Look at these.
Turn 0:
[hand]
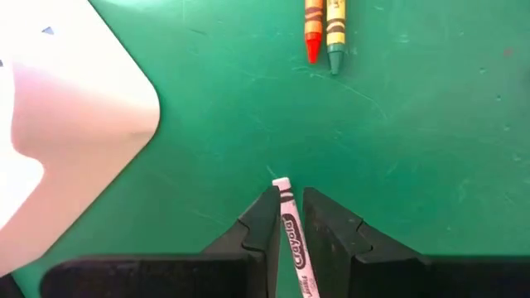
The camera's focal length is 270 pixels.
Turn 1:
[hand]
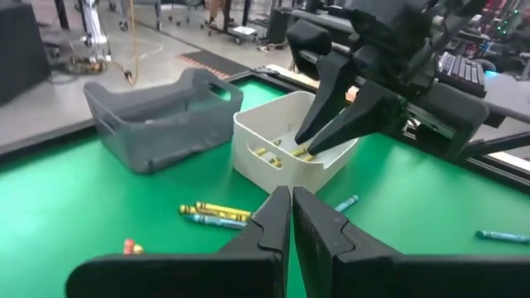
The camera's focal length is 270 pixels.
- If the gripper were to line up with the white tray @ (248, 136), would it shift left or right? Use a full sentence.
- Horizontally, the white tray @ (248, 136) is offset from the gripper to the left.
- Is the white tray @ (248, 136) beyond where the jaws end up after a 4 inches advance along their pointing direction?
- yes
